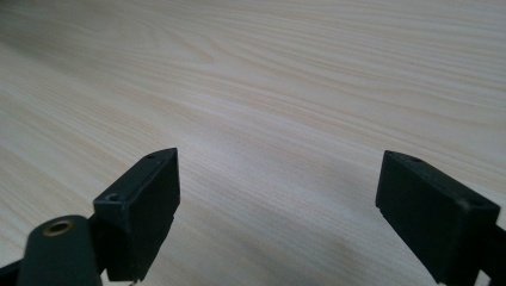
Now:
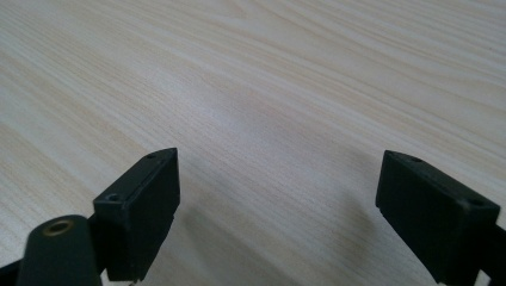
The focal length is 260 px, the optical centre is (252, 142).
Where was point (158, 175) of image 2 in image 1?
on the gripper
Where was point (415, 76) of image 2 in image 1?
[352, 92]
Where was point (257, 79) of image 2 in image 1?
[222, 108]
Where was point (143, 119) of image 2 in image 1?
[133, 148]
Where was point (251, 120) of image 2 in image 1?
[217, 140]
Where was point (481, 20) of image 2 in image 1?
[405, 42]
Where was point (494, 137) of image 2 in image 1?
[416, 132]
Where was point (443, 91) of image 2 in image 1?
[374, 100]
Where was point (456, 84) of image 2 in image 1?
[385, 93]
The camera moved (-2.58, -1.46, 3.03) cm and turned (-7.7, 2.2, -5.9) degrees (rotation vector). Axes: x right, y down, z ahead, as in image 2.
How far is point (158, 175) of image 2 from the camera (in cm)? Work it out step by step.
In image 1: it moves with the camera, so can't triangulate
Depth by eye ≈ 7.2 cm
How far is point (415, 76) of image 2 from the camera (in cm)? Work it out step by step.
In image 1: (352, 92)
Lens distortion: small
With the camera's turn undone = (352, 92) rotated by (7.7, -2.2, 5.9) degrees = (350, 66)
Parallax in x = 350 − 415 = -65 px
Pixels from centre = 350 − 252 = 98 px
Depth = (focal length × move right − pixels from centre × move ahead) ÷ parallax = (260 × (-2.58) − 98 × 3.03) ÷ (-65) = (-670.8 − 296.94) ÷ (-65) = -967.74 ÷ (-65) = 14.9 cm
